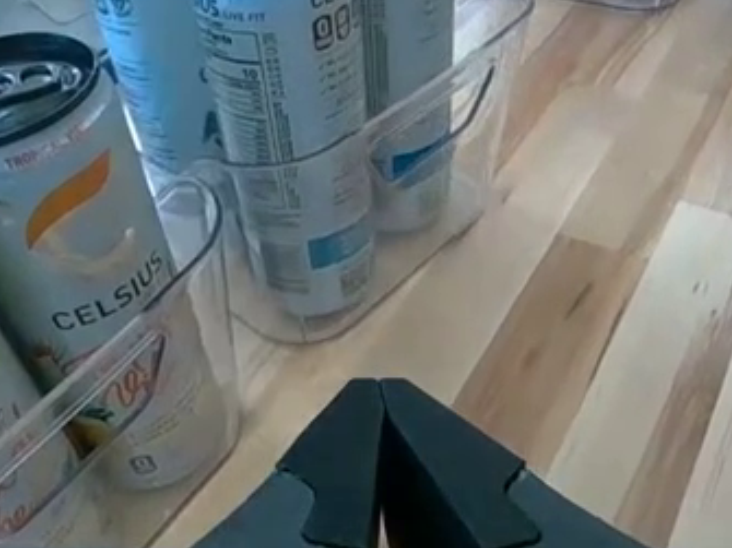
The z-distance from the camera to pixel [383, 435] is 85 mm.
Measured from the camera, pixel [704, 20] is 492 mm away.
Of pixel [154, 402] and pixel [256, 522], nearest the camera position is pixel [256, 522].
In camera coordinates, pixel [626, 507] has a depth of 251 mm.
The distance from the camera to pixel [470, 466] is 75 mm.
